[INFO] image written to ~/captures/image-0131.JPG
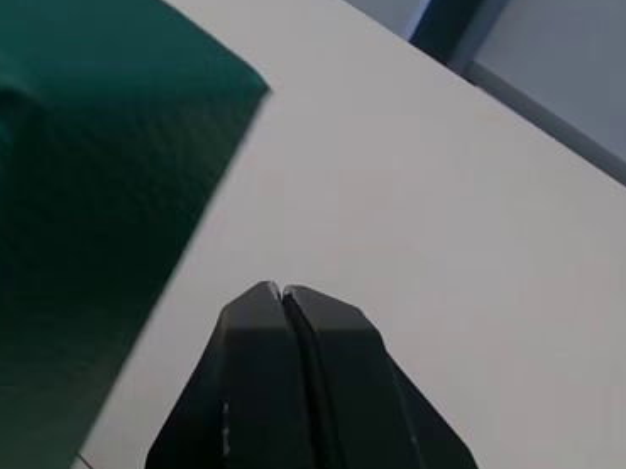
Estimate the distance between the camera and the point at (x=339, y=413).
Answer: 6.6 centimeters
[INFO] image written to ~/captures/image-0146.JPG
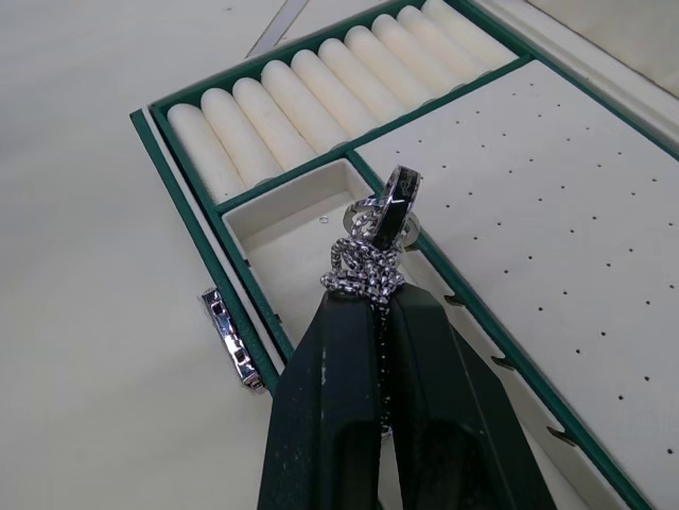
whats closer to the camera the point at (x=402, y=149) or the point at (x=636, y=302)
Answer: The point at (x=636, y=302)
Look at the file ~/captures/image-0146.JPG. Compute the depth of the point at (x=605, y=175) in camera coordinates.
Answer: 14.0 centimeters
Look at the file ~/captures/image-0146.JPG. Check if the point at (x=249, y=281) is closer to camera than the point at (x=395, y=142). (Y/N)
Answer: Y
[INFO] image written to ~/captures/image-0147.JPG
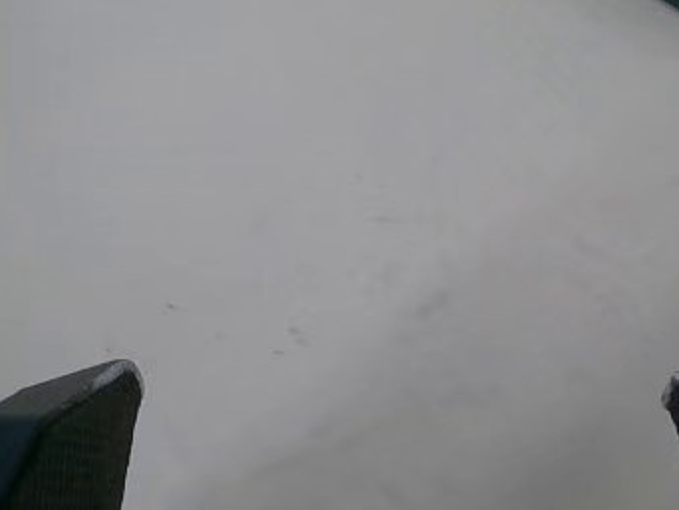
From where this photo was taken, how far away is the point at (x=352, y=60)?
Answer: 22.2 centimeters
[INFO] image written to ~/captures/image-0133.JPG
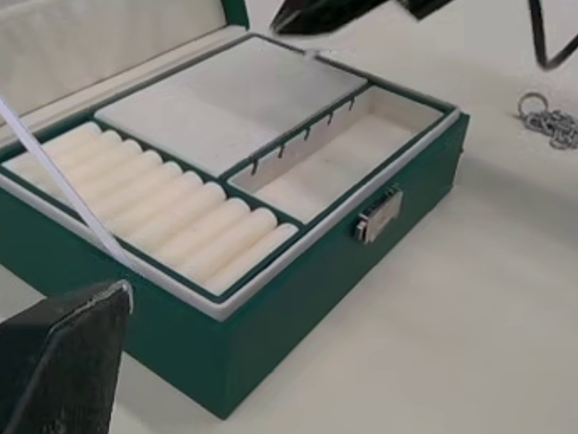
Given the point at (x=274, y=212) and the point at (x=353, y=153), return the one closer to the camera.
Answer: The point at (x=274, y=212)
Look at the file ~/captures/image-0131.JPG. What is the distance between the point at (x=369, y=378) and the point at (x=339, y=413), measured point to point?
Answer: 0.7 centimeters
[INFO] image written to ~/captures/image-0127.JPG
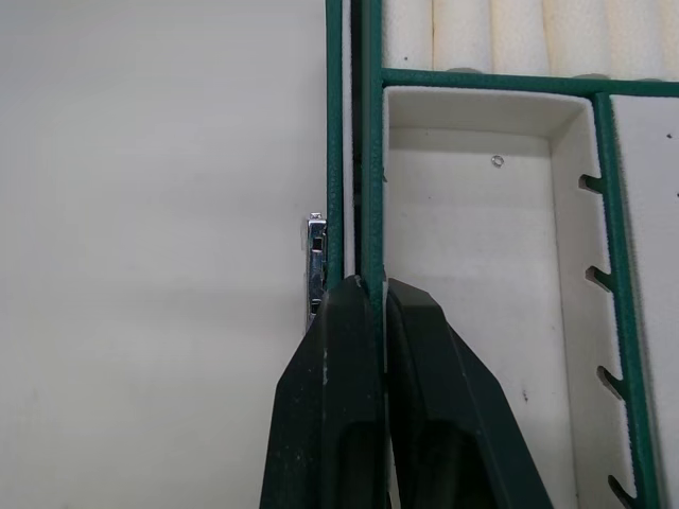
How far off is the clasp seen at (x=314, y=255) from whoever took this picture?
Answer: 11.6 centimeters
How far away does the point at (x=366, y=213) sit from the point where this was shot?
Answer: 9.5 centimeters
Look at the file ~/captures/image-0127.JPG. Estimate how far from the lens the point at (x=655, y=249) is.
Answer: 10.0 centimeters
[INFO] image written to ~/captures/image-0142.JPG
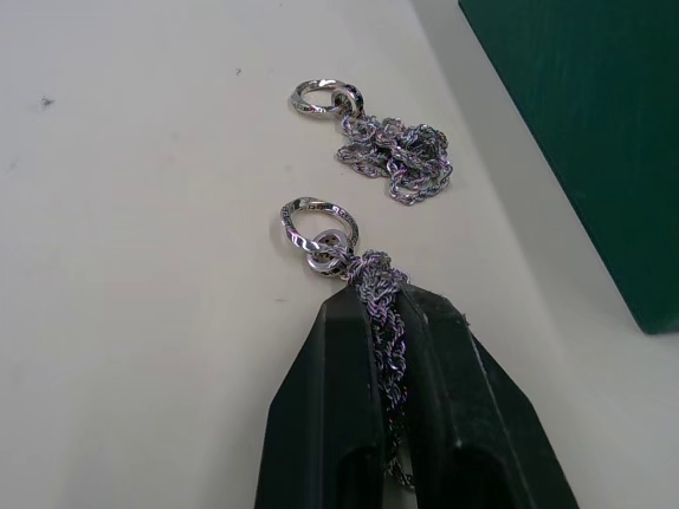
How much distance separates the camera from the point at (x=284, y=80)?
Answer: 15.4 centimeters
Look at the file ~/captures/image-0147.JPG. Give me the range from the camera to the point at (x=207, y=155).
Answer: 22.3 centimeters
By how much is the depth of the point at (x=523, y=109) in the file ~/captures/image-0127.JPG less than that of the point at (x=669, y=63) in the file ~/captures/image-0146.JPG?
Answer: 4.5 centimeters
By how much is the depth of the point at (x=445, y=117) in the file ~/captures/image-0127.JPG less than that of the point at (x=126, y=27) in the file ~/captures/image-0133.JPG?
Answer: 30.8 centimeters
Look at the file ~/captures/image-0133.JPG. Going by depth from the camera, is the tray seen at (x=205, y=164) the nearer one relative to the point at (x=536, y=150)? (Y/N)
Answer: Y
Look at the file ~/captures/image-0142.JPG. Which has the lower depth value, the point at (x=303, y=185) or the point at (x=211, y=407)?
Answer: The point at (x=211, y=407)
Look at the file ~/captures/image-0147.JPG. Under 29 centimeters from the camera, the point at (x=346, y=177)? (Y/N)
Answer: Y
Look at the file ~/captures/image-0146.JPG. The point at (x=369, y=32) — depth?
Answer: 19.1 centimeters
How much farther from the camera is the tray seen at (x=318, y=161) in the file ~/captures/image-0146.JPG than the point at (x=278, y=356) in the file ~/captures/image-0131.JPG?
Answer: 7.9 centimeters
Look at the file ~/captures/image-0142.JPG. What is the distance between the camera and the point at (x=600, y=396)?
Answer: 9.8 centimeters
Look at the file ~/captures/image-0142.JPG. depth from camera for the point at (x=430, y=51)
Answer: 17.5 centimeters
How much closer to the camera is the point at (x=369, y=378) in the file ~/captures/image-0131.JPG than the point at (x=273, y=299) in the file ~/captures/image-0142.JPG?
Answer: 3.2 centimeters
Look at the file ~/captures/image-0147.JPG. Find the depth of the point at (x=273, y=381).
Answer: 18.5 centimeters
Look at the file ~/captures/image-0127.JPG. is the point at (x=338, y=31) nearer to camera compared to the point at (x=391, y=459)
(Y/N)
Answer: N
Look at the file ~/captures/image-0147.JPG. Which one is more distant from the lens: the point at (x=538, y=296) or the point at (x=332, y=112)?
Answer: The point at (x=332, y=112)
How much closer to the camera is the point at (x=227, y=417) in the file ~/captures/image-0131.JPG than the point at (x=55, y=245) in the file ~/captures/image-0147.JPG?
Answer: 16.0 centimeters
